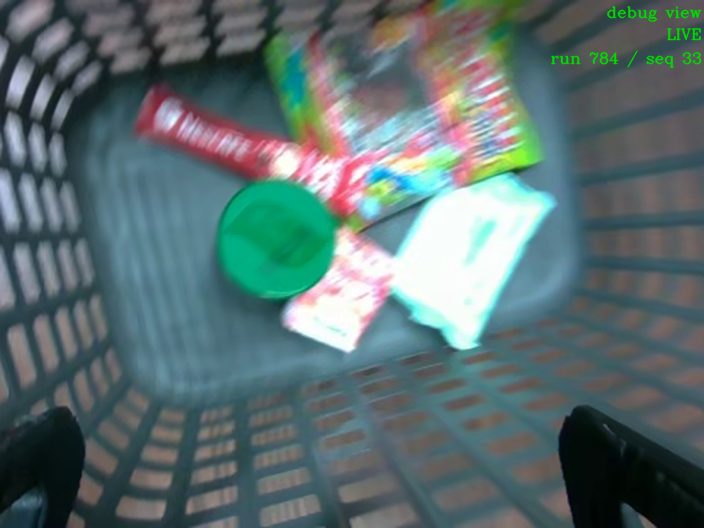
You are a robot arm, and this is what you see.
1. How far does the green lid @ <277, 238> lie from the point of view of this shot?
25.5 centimeters
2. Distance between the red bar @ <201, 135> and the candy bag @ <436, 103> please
15.7 centimeters
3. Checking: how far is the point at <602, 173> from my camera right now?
35.8 centimeters
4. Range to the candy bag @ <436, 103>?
32.3 centimeters
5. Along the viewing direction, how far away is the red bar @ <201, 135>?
30.6 centimeters
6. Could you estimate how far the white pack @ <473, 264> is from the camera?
34.3 centimeters
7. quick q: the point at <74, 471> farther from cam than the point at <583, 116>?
no
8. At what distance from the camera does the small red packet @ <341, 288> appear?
31.5 centimeters
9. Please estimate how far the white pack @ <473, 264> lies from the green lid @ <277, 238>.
15.4 centimeters
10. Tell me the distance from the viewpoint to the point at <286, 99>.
31.6 centimeters
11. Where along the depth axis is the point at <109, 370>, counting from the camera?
28.2 centimeters
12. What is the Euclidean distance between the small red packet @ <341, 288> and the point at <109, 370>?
15.3 centimeters
